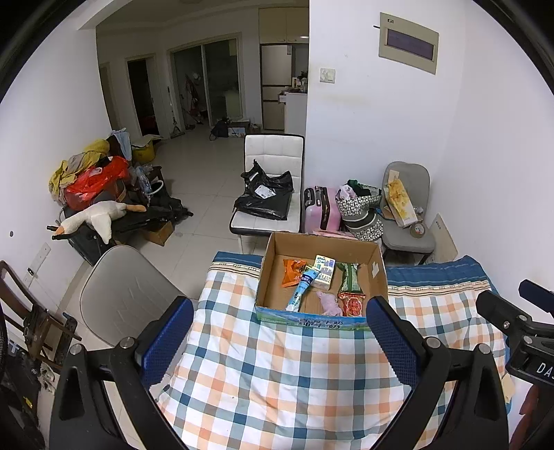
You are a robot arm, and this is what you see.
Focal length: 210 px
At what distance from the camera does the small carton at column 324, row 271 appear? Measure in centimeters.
61.9cm
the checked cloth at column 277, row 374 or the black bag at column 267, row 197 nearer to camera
the checked cloth
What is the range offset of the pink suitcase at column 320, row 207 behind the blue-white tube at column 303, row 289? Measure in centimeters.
71.9cm
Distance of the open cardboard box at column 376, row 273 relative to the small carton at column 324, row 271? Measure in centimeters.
16.3cm
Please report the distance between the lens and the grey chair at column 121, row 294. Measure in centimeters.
60.4cm
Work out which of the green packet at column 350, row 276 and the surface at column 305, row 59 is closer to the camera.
the green packet at column 350, row 276
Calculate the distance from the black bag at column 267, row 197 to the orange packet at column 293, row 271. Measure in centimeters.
82.5cm
